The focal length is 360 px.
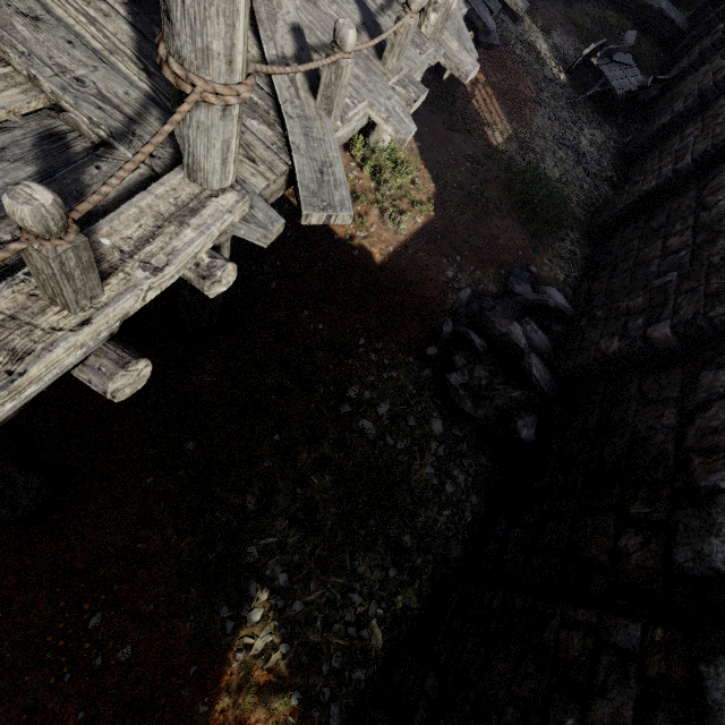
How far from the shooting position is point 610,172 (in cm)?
1089

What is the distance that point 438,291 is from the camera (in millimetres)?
6438

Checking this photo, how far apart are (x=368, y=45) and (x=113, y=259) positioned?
315cm

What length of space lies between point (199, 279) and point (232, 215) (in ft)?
1.72

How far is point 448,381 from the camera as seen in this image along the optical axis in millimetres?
5527

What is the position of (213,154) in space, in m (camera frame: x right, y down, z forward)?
(-0.99, -1.38, 2.40)

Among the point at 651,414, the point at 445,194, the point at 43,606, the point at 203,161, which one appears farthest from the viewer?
the point at 445,194

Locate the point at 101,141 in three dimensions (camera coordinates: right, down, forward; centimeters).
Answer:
(-190, -161, 264)

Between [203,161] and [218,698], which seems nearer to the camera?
[203,161]

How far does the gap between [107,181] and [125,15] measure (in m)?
2.32

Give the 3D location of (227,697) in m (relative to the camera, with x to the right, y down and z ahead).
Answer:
(-1.29, 3.20, 3.47)

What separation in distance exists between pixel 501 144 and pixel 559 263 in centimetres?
321

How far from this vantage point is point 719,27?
12.6m

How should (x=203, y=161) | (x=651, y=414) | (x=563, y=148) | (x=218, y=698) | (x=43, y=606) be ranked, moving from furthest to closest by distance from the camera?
(x=563, y=148) → (x=651, y=414) → (x=218, y=698) → (x=43, y=606) → (x=203, y=161)

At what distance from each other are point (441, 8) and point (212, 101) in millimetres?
4571

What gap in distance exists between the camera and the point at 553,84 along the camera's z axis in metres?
11.5

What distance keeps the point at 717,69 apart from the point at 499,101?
19.9 feet

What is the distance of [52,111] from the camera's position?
260 cm

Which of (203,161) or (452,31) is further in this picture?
(452,31)

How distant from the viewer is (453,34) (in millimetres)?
5332

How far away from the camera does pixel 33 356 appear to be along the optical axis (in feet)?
6.17

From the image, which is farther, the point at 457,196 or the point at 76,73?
the point at 457,196

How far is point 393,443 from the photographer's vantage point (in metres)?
4.77
